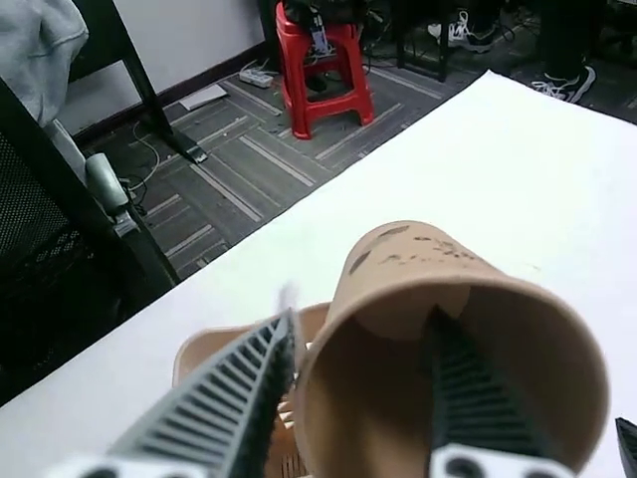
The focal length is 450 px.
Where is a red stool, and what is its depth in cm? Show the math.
Position in the image: (295, 40)
Opposite edges: (284, 72), (360, 56)
Size in the image = sqrt((360 - 284)^2 + (72 - 56)^2) = 78 px
Actual size: about 25.5 cm
Depth = focal length * actual size / size in the image = 450 * 25.5 / 78 = 147.1 cm
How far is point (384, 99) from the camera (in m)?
1.70
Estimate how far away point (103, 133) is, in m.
1.77
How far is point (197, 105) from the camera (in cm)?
178.9
